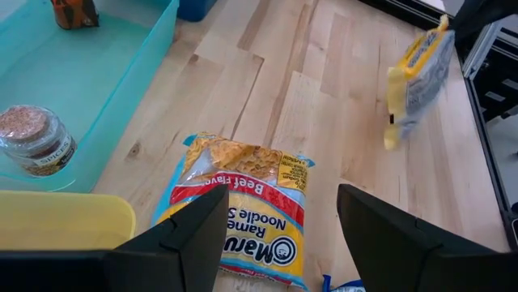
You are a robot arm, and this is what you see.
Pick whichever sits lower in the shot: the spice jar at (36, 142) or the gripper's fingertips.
The gripper's fingertips are lower in the shot.
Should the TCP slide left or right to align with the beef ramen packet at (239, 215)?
Left!
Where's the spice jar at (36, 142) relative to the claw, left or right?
Left for the spice jar at (36, 142).
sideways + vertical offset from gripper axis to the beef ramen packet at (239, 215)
Go 27 mm left and 60 mm down.
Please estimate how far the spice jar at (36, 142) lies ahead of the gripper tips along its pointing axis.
About 76 mm along the axis.
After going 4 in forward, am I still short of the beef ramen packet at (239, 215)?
no
